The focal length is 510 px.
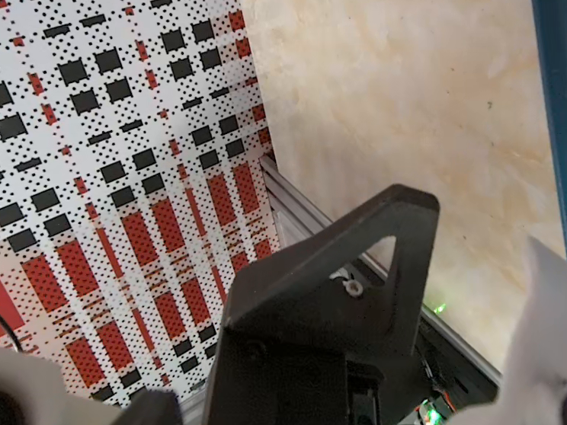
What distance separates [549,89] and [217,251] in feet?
1.707

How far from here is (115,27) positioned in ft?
1.692

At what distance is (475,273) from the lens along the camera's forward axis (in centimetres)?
31.9

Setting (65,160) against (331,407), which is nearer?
(331,407)

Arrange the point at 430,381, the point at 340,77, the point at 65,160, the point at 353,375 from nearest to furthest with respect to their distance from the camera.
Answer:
1. the point at 353,375
2. the point at 340,77
3. the point at 430,381
4. the point at 65,160

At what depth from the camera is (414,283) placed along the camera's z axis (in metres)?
0.166

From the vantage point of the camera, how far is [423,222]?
0.148 meters

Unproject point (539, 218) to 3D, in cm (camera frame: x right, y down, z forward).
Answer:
(13.0, 0.2, 24.8)

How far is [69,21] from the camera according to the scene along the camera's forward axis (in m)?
0.499

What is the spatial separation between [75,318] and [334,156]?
0.363m

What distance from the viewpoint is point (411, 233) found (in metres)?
0.151

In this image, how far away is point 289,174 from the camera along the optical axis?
22.57 inches

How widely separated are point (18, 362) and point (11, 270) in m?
0.483

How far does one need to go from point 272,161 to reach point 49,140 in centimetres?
23.7

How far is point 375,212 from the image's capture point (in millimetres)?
148

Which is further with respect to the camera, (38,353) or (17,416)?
(38,353)

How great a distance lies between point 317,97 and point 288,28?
0.061 meters

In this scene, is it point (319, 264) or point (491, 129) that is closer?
point (319, 264)

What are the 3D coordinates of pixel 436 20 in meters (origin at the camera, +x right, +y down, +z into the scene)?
(0.083, -0.097, 0.256)

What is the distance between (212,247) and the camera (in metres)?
0.666

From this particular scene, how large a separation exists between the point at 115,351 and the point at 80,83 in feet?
1.009

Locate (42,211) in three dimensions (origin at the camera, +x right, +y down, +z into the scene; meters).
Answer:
(-0.241, -0.007, 0.564)

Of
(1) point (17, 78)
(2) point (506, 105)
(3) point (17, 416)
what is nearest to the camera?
(3) point (17, 416)
